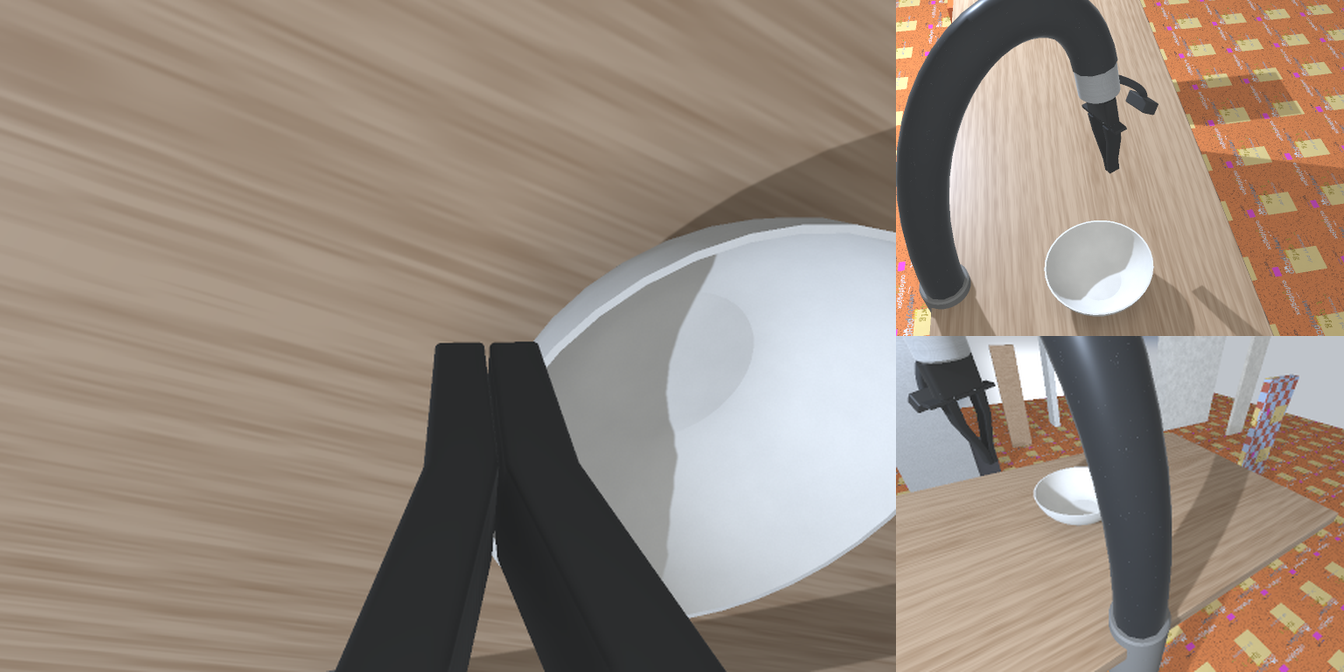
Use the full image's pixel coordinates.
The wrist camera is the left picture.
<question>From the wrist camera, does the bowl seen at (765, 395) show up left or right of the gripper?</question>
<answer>From what I can see, right.</answer>
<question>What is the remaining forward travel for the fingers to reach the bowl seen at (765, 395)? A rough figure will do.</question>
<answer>0.15 meters ahead.</answer>
